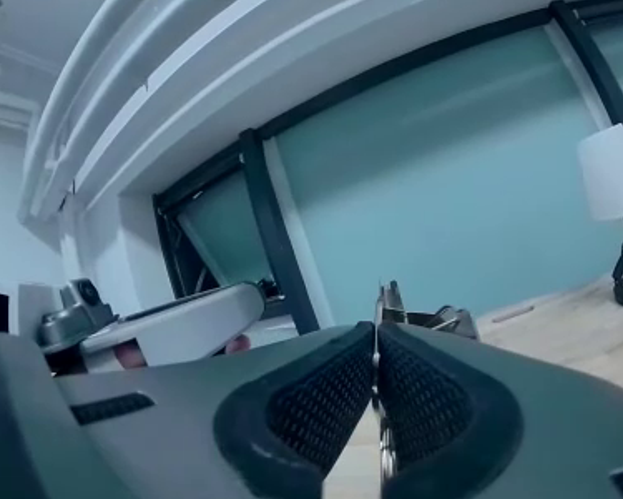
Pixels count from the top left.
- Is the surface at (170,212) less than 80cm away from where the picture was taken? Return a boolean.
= false
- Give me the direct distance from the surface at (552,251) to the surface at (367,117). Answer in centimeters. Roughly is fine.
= 103
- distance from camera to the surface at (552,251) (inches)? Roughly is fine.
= 30
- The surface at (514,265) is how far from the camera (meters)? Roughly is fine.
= 0.84
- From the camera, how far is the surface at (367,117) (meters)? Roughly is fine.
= 1.02
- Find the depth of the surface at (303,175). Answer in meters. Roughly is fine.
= 1.22
